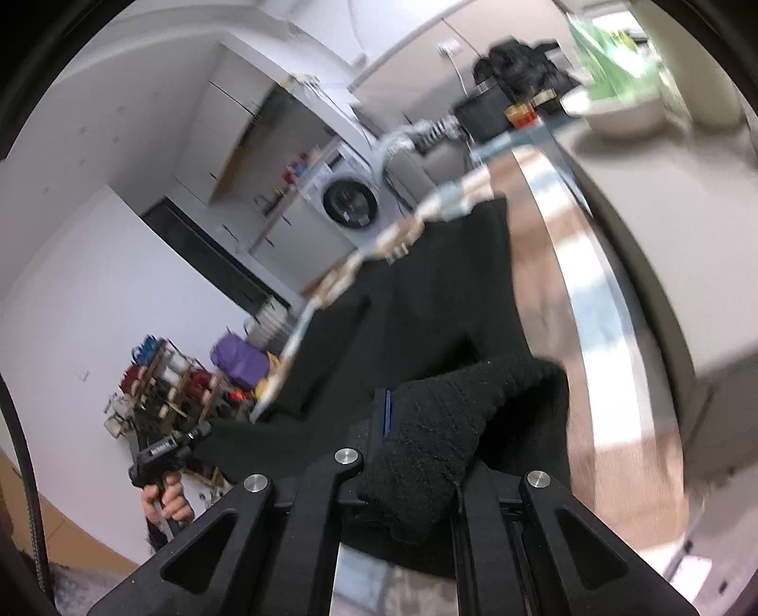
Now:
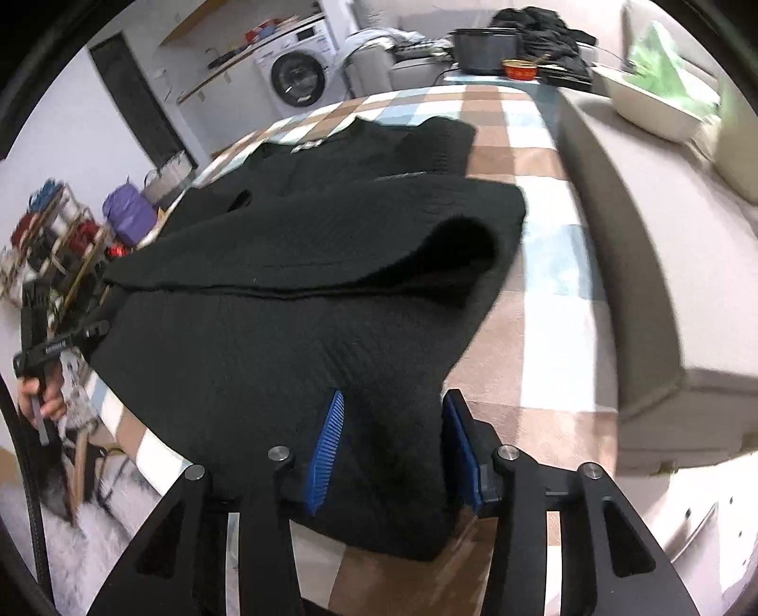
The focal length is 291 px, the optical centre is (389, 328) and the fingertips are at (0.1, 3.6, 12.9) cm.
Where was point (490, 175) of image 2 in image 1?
[533, 254]
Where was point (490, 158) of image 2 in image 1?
[529, 233]
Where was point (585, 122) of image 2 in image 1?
[582, 169]
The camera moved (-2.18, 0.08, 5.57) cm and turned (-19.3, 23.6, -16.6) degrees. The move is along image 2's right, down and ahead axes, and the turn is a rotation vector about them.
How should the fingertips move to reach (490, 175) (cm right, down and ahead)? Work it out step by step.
In image 1: (533, 254)
Lens distortion: too large to triangulate
Depth ≈ 21.1 cm
Right of the camera ≈ 8.5 cm
Down from the camera ≈ -13.0 cm
From the fingertips = (right, down, depth) − fingertips = (8.5, -13.0, 21.1) − (0.1, 3.6, 12.9) = (8.4, -16.6, 8.2) cm
Between the fingers? no
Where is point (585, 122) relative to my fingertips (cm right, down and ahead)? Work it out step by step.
In image 1: (582, 169)
Lens distortion: too large to triangulate
Depth ≈ 15.5 cm
Right of the camera ≈ 16.5 cm
Down from the camera ≈ -17.4 cm
From the fingertips = (right, down, depth) − fingertips = (16.5, -17.4, 15.5) − (0.1, 3.6, 12.9) = (16.4, -21.0, 2.6) cm
Between the fingers? no
